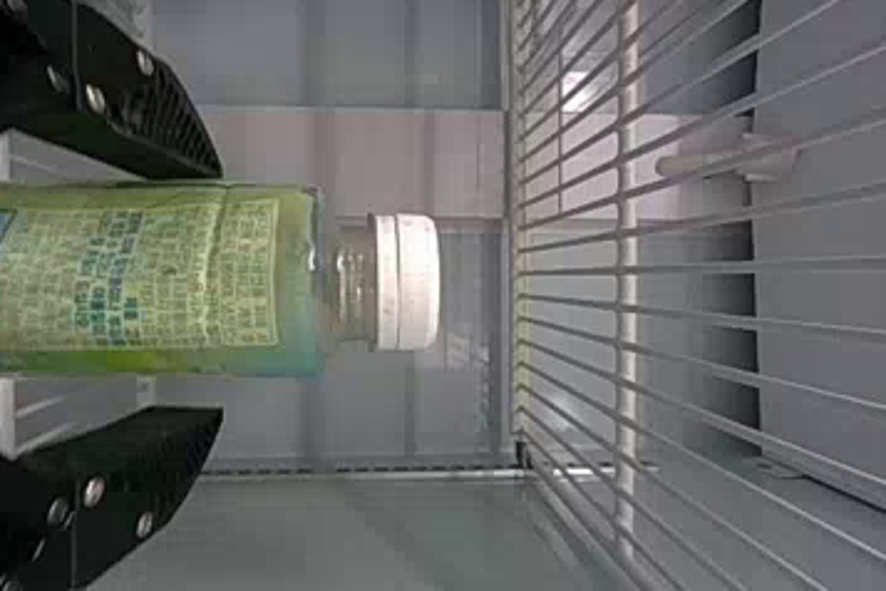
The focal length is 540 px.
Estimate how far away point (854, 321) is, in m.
0.340
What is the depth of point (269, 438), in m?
0.431
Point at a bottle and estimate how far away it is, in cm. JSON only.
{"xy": [177, 276], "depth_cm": 13.4}
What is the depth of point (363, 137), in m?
0.409
